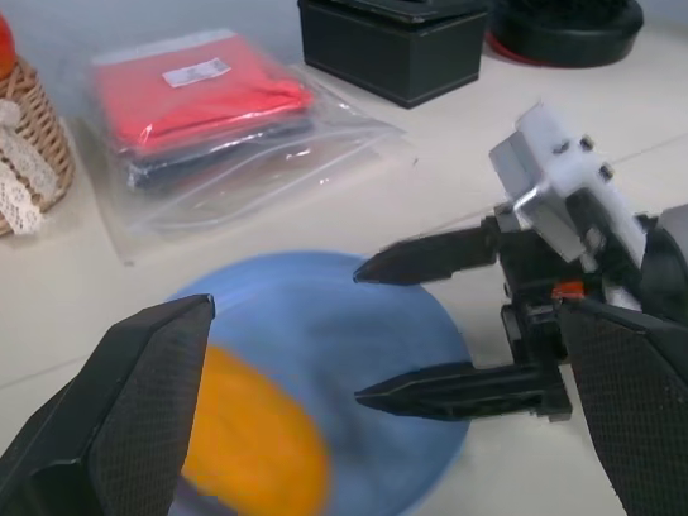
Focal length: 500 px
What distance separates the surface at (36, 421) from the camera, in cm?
around 6.1 centimeters
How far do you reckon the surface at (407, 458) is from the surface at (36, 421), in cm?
around 20.0 centimeters
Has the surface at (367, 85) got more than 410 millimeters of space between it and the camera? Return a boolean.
true
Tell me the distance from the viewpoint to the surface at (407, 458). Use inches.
around 9.2 inches
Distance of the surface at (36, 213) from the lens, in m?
around 0.375 meters
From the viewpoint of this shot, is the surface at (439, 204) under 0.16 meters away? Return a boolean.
false
